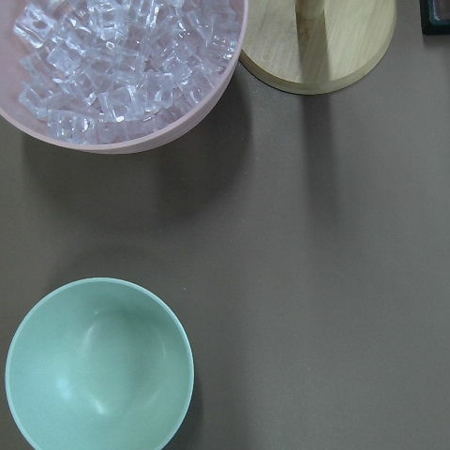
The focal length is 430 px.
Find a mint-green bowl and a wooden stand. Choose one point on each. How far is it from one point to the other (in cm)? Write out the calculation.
Mint-green bowl: at (100, 363), depth ≈ 36.4 cm
Wooden stand: at (307, 46), depth ≈ 37.7 cm
Gap in the image plane ≈ 32.3 cm
Depth gap = 37.7 - 36.4 = 1.3 cm
Total distance = sqrt(gap in the image plane^2 + depth gap^2) = sqrt(32.3^2 + 1.3^2) = 32.3 cm
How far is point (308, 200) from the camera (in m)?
0.37
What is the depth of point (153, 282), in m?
0.37
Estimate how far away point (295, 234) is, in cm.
37.0
